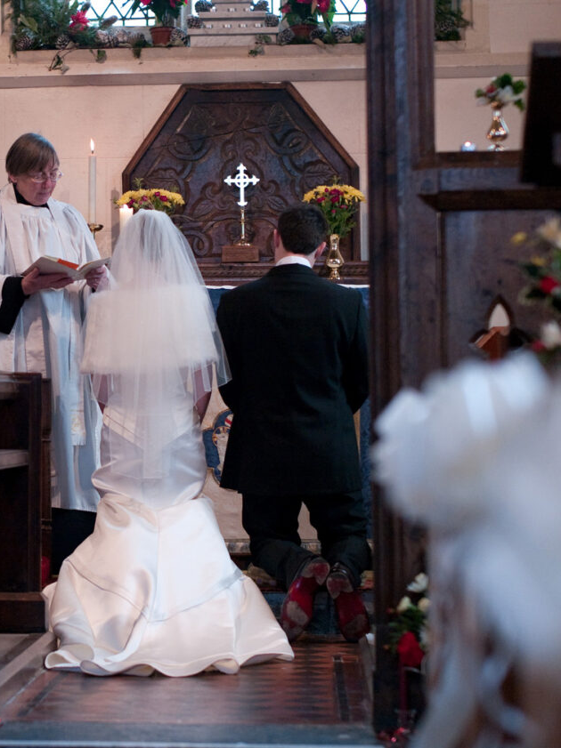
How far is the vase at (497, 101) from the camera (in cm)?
515.0
